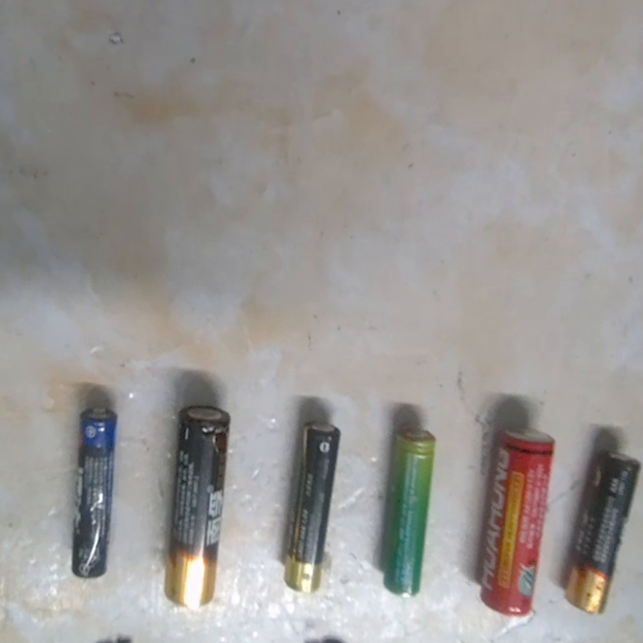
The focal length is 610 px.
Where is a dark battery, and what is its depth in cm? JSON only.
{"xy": [306, 543], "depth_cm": 16.5}
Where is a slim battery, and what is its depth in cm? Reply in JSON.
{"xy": [94, 475], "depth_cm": 15.8}
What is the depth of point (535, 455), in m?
0.162
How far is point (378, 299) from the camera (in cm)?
16.6
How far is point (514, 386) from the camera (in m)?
0.172
